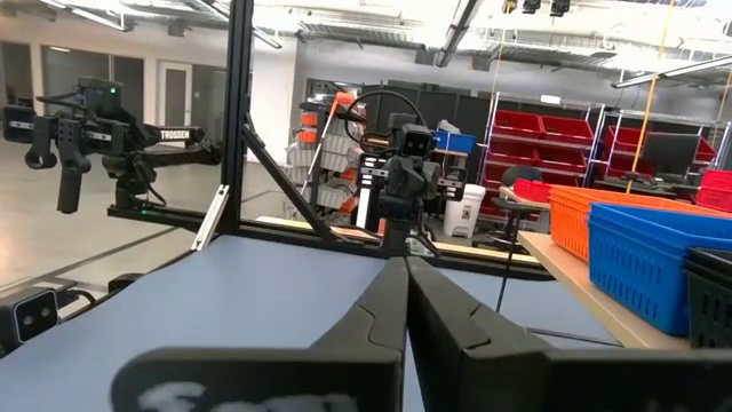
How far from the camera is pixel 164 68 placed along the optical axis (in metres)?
3.85

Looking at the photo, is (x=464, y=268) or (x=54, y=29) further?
(x=54, y=29)

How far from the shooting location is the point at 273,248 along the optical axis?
73.0cm

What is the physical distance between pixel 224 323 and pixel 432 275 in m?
0.43

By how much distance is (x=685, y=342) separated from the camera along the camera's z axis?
9.16 inches

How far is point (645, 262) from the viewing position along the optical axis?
0.26 m

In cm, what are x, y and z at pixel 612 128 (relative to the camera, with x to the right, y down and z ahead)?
(242.9, -77.9, 363.0)

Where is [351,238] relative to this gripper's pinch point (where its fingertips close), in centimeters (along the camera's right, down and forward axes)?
(-4.3, 4.8, 68.6)

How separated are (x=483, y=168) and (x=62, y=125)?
337.9 centimetres

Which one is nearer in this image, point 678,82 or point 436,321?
point 436,321

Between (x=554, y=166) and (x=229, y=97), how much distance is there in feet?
11.68

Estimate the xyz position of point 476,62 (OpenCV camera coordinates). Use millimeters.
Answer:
(1173, -1554, 3952)

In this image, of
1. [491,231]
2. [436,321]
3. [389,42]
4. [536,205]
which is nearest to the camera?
[436,321]

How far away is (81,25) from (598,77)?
17.553 ft

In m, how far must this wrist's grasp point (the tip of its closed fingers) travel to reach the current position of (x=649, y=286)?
0.24

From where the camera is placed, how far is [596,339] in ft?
1.71

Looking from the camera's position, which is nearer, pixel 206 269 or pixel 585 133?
pixel 206 269

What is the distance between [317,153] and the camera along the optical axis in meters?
2.45

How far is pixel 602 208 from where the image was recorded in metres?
0.30

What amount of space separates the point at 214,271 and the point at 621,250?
54.6cm

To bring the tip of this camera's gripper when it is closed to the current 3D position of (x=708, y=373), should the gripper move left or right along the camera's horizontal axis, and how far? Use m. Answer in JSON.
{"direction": "right", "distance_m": 0.022}

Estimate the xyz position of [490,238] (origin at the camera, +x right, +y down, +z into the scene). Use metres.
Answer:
(1.119, 0.282, 3.361)

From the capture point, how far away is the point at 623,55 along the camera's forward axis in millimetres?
3678

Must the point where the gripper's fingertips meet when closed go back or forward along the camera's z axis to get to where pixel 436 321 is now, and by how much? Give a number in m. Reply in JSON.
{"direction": "back", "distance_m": 0.037}

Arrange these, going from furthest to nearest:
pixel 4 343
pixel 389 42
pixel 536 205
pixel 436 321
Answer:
pixel 389 42 → pixel 536 205 → pixel 4 343 → pixel 436 321

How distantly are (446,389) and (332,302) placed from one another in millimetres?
485

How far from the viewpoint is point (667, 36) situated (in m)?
3.43
